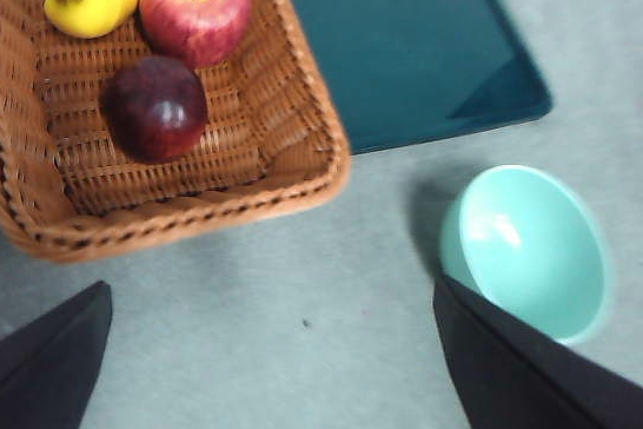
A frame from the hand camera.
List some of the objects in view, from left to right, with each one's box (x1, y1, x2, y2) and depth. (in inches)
- red apple: [100, 55, 207, 164], 11.3 in
- mint green cup: [440, 165, 612, 344], 16.8 in

